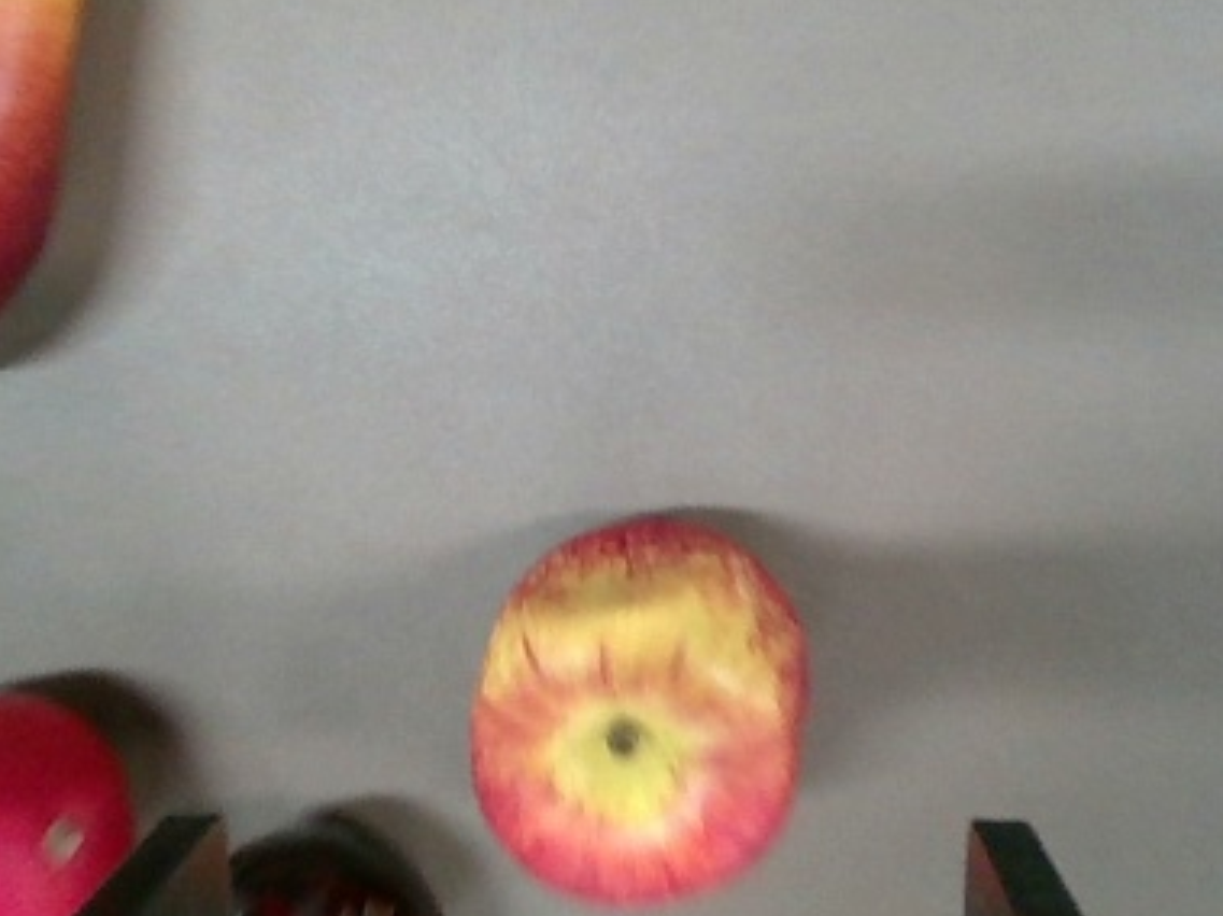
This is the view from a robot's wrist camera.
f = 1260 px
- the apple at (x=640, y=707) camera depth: 23.2cm
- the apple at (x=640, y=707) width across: 6.2cm
